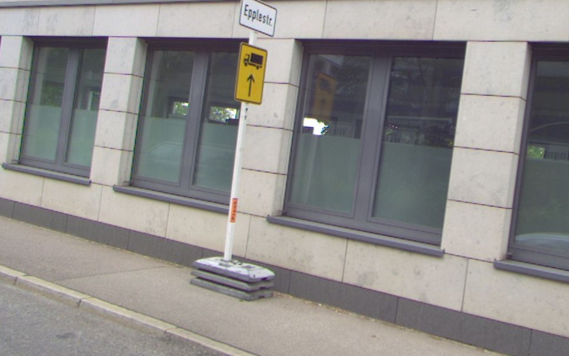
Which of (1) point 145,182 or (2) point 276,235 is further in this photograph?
(1) point 145,182

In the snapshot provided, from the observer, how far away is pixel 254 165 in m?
7.36

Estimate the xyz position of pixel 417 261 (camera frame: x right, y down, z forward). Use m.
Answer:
(1.31, 0.80, 6.01)

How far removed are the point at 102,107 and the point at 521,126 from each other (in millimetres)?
5941

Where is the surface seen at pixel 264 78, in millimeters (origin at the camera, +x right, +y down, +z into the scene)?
(-204, -1065, 6962)

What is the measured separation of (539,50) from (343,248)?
276 cm

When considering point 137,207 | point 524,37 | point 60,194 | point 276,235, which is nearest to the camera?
point 524,37

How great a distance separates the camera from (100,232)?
29.3ft

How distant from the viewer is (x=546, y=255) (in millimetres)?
5435

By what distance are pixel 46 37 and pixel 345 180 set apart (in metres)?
5.96

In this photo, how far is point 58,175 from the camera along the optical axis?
31.3 feet

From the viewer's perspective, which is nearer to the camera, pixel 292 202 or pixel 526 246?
pixel 526 246

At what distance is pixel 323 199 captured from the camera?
7.05m

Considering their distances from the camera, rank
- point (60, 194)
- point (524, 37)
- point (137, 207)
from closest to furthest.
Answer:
point (524, 37)
point (137, 207)
point (60, 194)

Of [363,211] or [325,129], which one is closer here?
[363,211]

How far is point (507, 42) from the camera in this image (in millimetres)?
5544

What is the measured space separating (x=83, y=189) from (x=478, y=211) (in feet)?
19.2

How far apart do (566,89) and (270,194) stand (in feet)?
14.8

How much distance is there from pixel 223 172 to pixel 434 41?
311 cm

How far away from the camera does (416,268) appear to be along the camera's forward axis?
6.02 m

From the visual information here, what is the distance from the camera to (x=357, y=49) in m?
6.81

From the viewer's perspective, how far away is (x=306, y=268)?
268 inches

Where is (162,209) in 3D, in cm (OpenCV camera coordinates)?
(-154, 39, 822)
